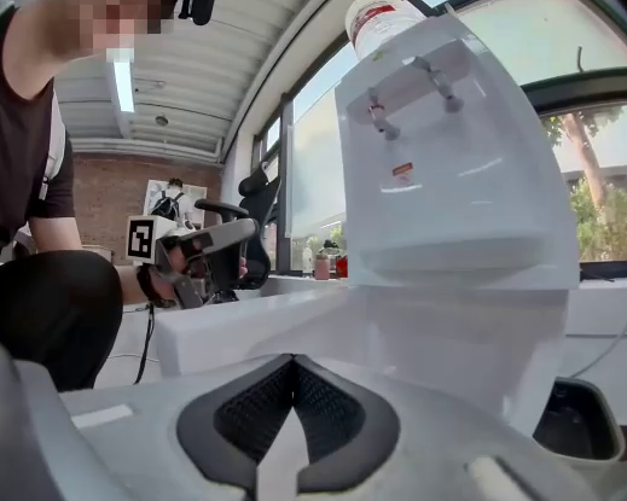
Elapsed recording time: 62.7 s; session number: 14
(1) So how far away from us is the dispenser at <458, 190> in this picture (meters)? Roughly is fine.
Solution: around 0.2 metres
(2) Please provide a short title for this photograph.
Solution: Gripper View Beside a Water Dispenser
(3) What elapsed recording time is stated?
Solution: The stated elapsed recording time is 62.7 seconds.
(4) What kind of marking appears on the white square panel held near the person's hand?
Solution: The panel bears a black-and-white square fiducial marker made of blocky shapes.
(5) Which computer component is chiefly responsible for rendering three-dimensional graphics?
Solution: The graphics processing unit (GPU)
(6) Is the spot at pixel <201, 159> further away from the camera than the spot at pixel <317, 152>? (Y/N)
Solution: Y
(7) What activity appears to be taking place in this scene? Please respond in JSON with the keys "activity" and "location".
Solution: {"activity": "a person operating a hand-held gripper device", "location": "indoors, near windows"}
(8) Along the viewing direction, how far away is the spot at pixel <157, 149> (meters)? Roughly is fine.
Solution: around 2.3 metres
